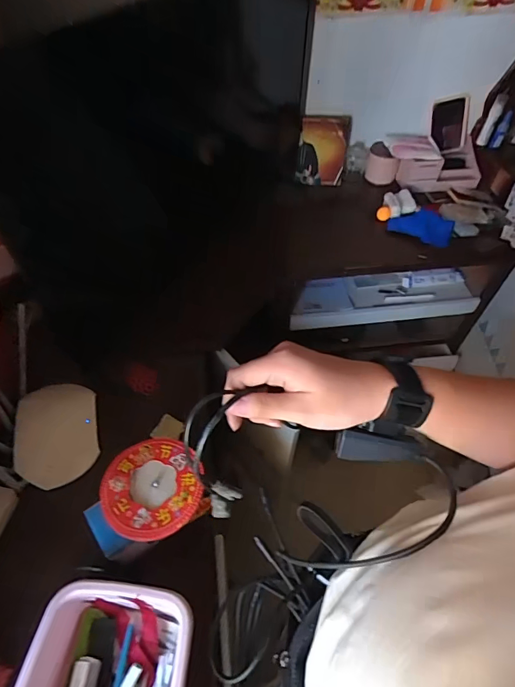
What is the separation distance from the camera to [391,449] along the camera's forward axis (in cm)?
34.4

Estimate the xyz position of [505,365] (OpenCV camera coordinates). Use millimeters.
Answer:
(773, 70, 1268)

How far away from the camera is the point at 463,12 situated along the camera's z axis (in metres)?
1.052

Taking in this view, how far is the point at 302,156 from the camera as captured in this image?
4.063ft

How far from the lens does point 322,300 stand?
1.265 m

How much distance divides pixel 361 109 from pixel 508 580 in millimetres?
1356

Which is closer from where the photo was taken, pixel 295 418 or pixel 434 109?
pixel 295 418

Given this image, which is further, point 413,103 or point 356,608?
point 413,103

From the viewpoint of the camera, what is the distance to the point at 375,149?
1.283 metres

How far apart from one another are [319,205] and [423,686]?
4.142 ft

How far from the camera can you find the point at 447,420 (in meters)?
0.329

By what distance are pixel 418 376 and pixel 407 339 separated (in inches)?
46.20

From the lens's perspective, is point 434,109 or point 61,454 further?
point 434,109

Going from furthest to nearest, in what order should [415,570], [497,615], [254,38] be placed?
[254,38], [415,570], [497,615]

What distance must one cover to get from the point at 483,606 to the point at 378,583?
4.39 inches

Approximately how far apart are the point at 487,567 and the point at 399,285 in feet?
3.814

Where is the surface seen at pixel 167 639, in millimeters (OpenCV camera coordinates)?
(-123, 403, 554)

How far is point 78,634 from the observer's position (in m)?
0.533

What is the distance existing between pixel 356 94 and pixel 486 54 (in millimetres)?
360

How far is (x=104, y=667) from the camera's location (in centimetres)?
53.0

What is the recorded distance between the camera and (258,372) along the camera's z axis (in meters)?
0.309

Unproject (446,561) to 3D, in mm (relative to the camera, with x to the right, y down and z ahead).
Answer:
(128, 149, 277)

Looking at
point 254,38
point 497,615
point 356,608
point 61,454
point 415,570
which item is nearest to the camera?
point 497,615
